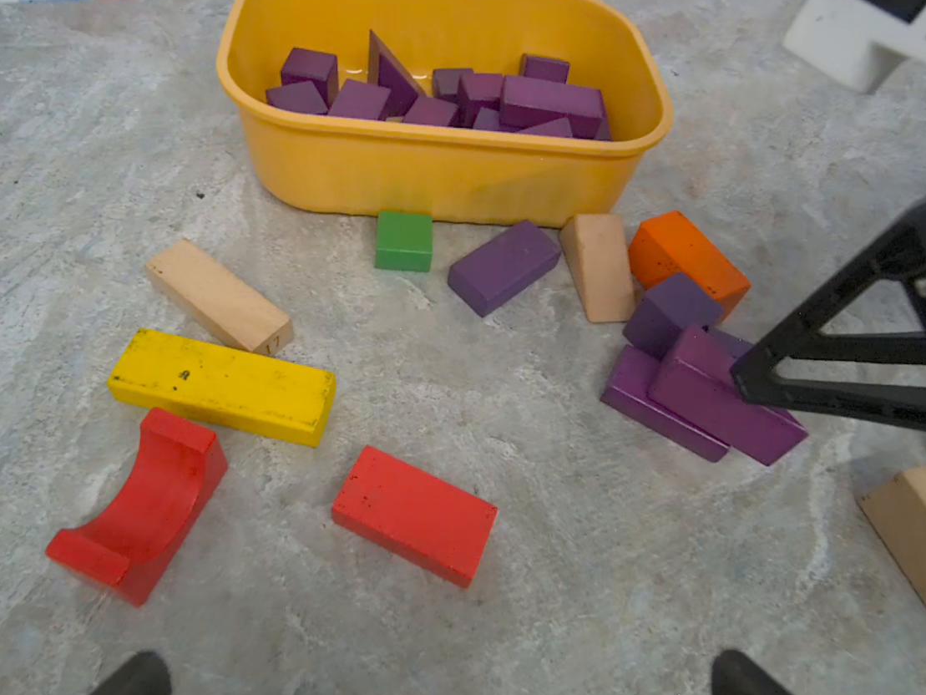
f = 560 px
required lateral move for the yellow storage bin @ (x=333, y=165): left
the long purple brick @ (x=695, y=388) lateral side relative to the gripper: right
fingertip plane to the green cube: 9 inches
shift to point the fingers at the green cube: left 1 inch, then up 0 inches
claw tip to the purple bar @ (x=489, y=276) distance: 9 inches
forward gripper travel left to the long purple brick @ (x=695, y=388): 6 inches
